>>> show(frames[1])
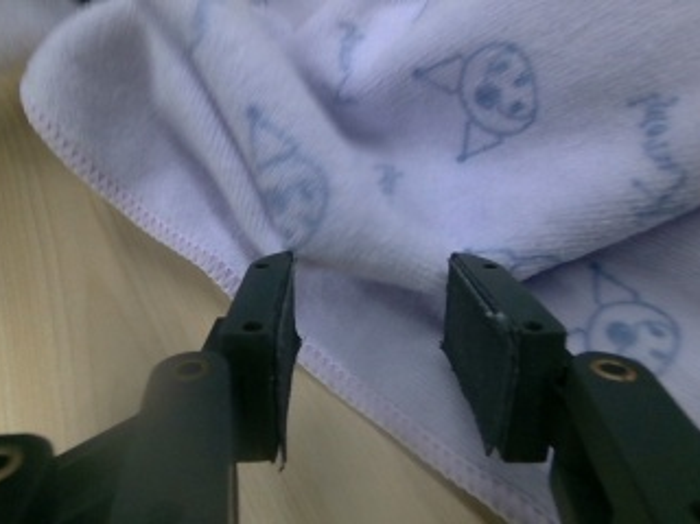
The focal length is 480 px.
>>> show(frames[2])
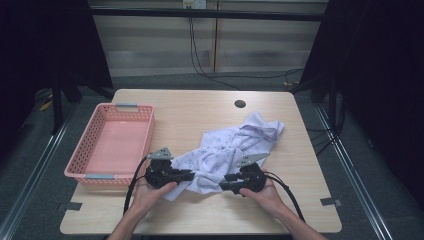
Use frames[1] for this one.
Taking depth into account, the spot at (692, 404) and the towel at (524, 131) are 6.6cm apart.
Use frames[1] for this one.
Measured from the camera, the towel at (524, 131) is 11.4cm away.
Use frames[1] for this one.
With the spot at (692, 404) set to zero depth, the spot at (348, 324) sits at 2.5cm.
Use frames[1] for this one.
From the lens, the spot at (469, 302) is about 8.7cm away.
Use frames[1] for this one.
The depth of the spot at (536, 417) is 7.3cm.
